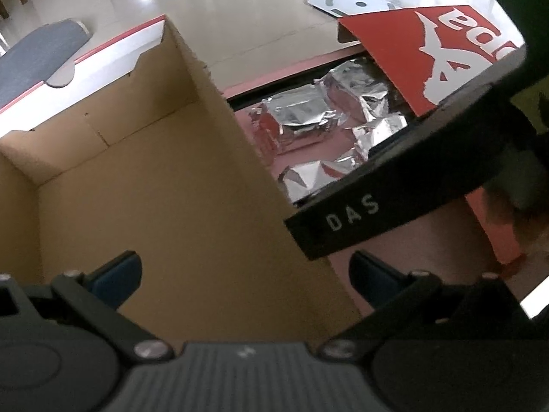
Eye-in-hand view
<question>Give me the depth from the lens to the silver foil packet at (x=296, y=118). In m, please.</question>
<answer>Approximately 0.285 m</answer>
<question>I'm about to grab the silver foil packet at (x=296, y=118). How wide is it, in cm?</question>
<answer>Approximately 7.9 cm</answer>
